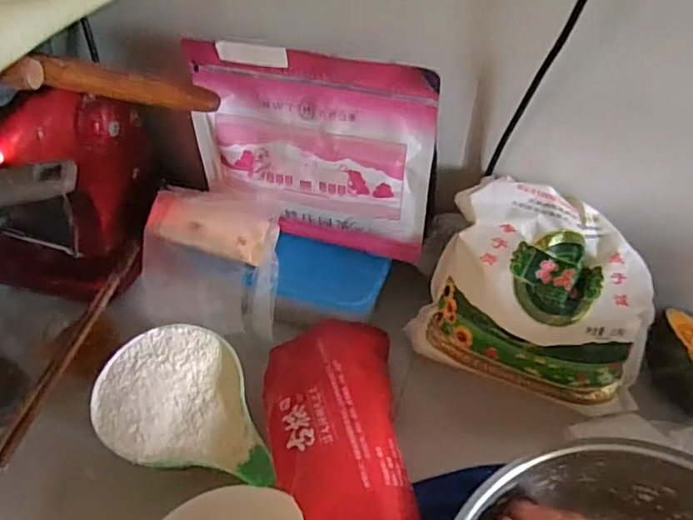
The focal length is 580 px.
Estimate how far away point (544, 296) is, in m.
0.478
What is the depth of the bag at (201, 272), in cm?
57.9
